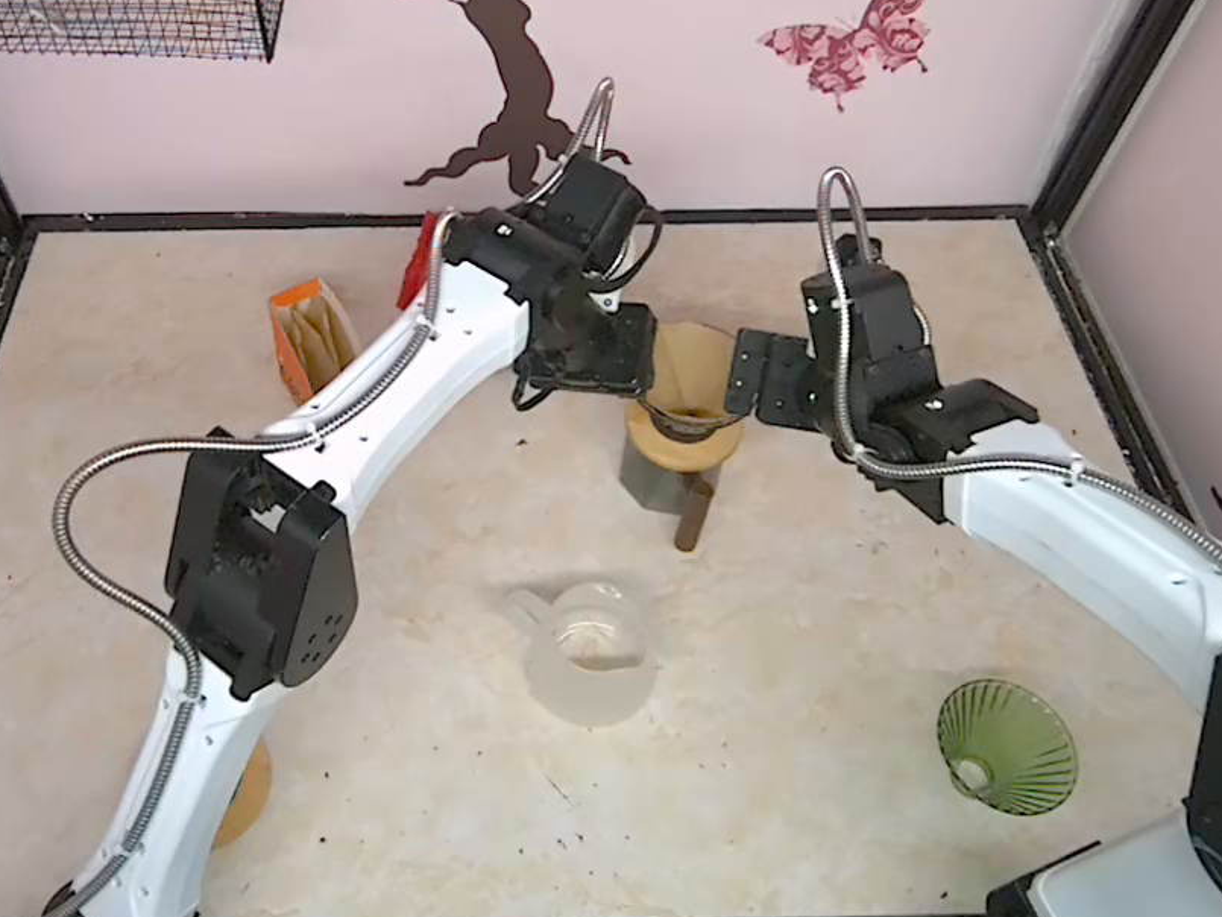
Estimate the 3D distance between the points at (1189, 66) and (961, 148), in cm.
22.9
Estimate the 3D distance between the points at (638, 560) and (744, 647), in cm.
11.4
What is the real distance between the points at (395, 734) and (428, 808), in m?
0.065
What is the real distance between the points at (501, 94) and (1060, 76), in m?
0.600
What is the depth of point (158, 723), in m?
0.617
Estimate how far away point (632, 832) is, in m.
0.827
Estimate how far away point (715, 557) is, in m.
0.976
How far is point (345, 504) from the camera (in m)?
0.571
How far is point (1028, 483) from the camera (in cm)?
57.3
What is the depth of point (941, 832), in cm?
83.0
